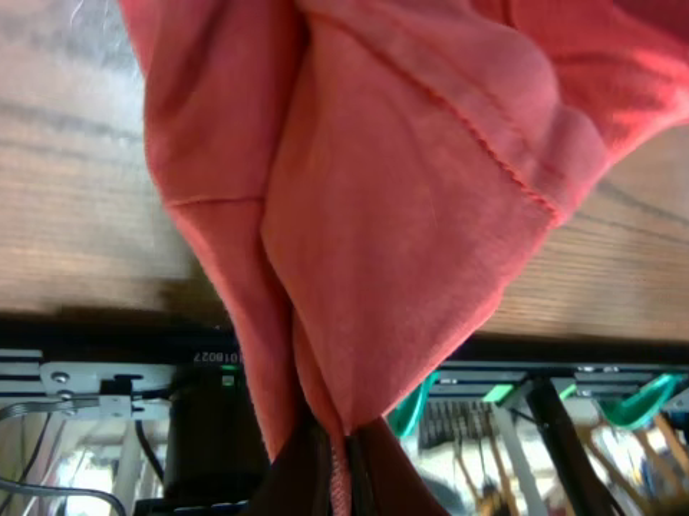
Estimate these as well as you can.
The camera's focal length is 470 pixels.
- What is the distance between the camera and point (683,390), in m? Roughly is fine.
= 0.41
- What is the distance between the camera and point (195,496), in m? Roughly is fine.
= 0.25
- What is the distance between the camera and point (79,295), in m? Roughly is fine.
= 0.25
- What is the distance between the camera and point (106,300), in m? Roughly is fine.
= 0.26
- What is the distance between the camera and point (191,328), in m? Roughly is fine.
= 0.28
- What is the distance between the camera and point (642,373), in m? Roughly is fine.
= 0.39
